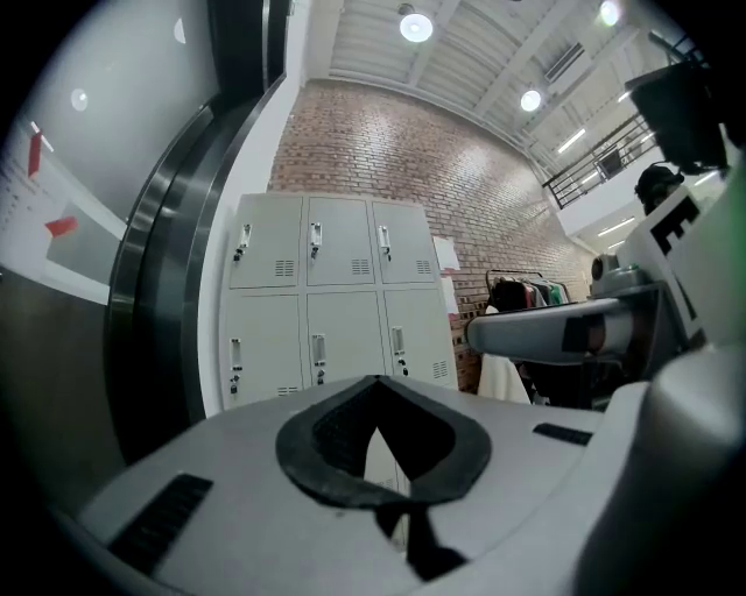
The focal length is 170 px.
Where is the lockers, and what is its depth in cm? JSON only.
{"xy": [316, 304], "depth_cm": 60.2}
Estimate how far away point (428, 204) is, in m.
1.460
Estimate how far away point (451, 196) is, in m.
1.610
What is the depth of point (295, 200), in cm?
67.0
